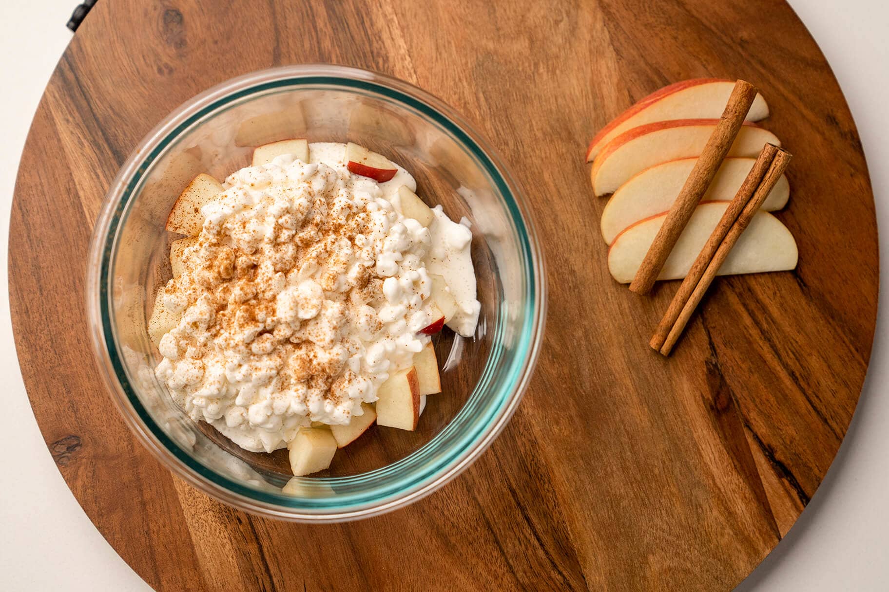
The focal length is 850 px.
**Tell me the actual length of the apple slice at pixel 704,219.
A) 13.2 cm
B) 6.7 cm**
B

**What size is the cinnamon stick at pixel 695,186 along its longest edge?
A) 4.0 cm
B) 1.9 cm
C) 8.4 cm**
C

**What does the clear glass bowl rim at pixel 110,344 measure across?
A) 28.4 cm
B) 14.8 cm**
B

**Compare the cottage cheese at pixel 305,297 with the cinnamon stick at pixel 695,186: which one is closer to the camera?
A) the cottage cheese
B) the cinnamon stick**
A

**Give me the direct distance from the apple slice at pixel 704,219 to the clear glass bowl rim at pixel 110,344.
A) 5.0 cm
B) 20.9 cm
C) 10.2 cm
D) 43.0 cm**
B

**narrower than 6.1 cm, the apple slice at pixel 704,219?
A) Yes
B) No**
A

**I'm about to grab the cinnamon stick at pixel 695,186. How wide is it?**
0.8 cm

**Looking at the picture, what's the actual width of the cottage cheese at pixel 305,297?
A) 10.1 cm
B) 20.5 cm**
A

